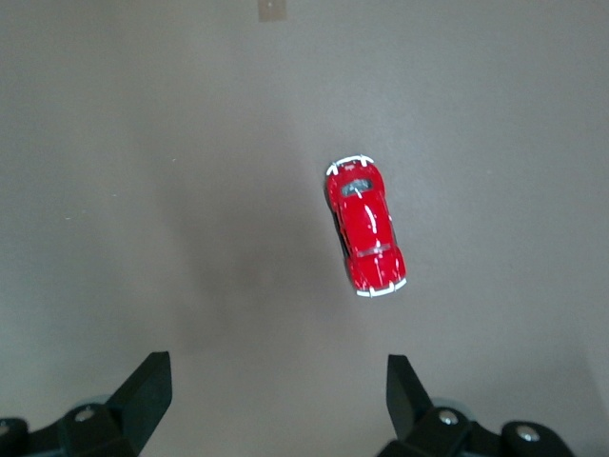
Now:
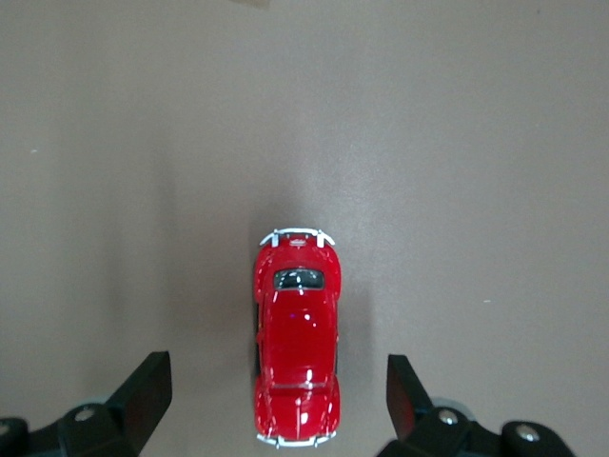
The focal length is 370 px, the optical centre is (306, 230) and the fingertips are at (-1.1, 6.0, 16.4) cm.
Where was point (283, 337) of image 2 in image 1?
[357, 225]
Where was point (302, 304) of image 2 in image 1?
[363, 203]
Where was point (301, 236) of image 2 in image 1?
[350, 163]
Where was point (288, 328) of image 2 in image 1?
[359, 219]
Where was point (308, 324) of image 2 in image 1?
[370, 213]
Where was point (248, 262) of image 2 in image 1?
[321, 187]
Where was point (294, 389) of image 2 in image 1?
[371, 255]
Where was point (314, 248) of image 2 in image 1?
[361, 168]
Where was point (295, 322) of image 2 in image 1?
[361, 214]
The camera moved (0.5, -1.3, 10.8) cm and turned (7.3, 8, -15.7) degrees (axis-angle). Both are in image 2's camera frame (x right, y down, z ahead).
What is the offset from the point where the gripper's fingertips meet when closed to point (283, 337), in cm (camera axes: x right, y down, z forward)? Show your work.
Same point in image 1: (357, 225)
Lens distortion: small
With the camera's turn undone = (357, 225) rotated by (-7.3, -8, 15.7) degrees = (299, 279)
Shift in y = 279 − 337 = -58 px
Pixels from centre = 279 − 230 = 49 px
Depth = (focal length × move down − pixels from centre × move ahead) ÷ shift = (370 × (-1.3) − 49 × 10.8) ÷ (-58) = (-481 − 529.2) ÷ (-58) = -1010.2 ÷ (-58) = 17.4 cm
Right of the camera = (x − centre x) × depth ÷ focal length = (283 − 306) × 17.4 ÷ 370 = -1.1 cm
Down from the camera = (y − centre y) × depth ÷ focal length = (337 − 230) × 17.4 ÷ 370 = 5.0 cm
Offset = (right, down, depth) − fingertips = (-1.1, 5.0, 17.4) − (-1.1, 6.0, 16.4) = (0.0, -1.0, 1.0) cm
Is that point where the fingertips would close? maybe
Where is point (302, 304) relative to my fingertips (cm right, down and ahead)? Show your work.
Same point in image 1: (363, 203)
Lens distortion: small
With the camera's turn undone = (363, 203) rotated by (-7.3, -8, 15.7) degrees = (310, 259)
Shift in y = 259 − 304 = -45 px
Pixels from centre = 259 − 230 = 29 px
Depth = (focal length × move down − pixels from centre × move ahead) ÷ shift = (370 × (-1.3) − 29 × 10.8) ÷ (-45) = (-481 − 313.2) ÷ (-45) = -794.2 ÷ (-45) = 17.6 cm
Right of the camera = (x − centre x) × depth ÷ focal length = (302 − 306) × 17.6 ÷ 370 = -0.2 cm
Down from the camera = (y − centre y) × depth ÷ focal length = (304 − 230) × 17.6 ÷ 370 = 3.5 cm
Offset = (right, down, depth) − fingertips = (-0.2, 3.5, 17.6) − (-1.1, 6.0, 16.4) = (0.9, -2.5, 1.2) cm
Is that point where the fingertips would close? no
